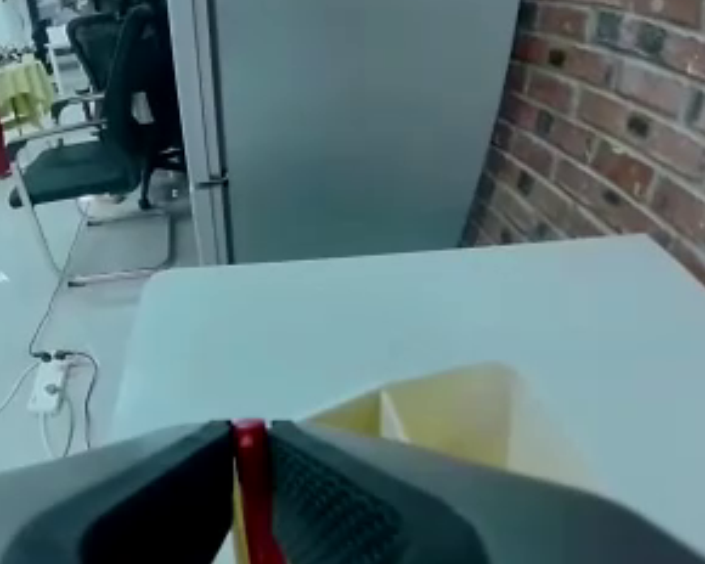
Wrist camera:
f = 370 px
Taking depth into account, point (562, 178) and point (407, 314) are 47.0 cm apart.
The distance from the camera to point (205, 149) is 49.6 cm.
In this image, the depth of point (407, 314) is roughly 29.7 cm.
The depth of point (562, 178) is 59.2 cm.
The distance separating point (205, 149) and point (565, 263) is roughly 49.1 cm.
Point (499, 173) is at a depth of 73.9 cm.
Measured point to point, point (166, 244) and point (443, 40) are 134.5 cm apart.
